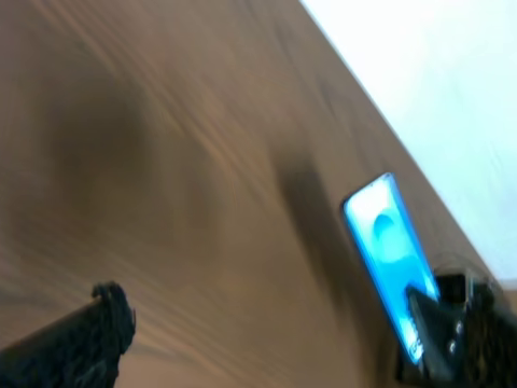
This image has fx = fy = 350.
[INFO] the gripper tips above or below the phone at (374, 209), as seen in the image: below
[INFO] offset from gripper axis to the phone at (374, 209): right: 2.8 in, down: 3.4 in
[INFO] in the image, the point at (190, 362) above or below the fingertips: below
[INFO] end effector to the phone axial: 8.7 in
